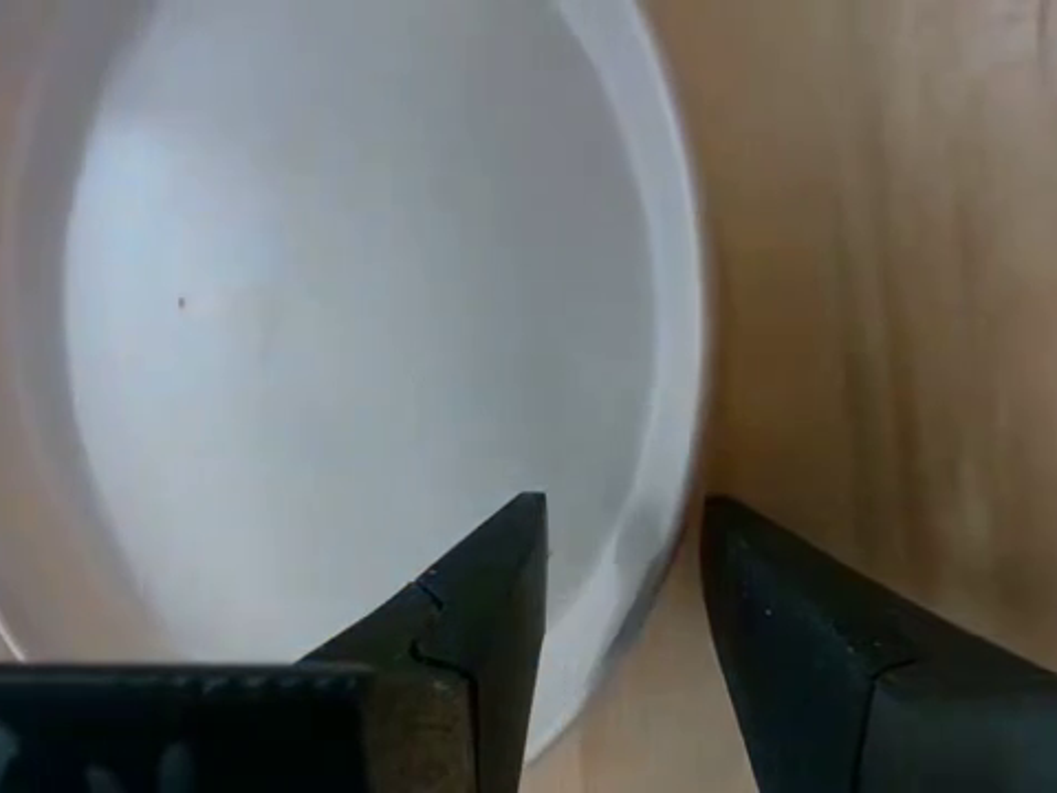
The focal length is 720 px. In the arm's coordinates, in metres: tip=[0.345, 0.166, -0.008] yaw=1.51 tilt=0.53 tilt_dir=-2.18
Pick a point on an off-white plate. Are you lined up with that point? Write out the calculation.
Off-white plate: at (304, 267)
Going straight down, the gripper lands at: (636, 527)
Gap right in the image ~ -0.071 m
Gap up in the image ~ 0.043 m
Image right, in the arm's axes = (cos(yaw), sin(yaw)) = (cos(1.51), sin(1.51)) = (0.061, 0.998)
Image up, in the arm's axes = (-sin(yaw), cos(yaw)) = (-0.998, 0.061)
Move = gap right * image right + gap up * image up = -0.071 * (0.061, 0.998) + 0.043 * (-0.998, 0.061) = (-0.047, -0.068) m
Target = tip + move = (0.345, 0.166) + (-0.047, -0.068) = (0.298, 0.098) m
Length of the move = sqrt((-0.047)**2 + (-0.068)**2) = 0.083 m
Lined up (within 0.02 m)? 0.083 >= 0.02, so no
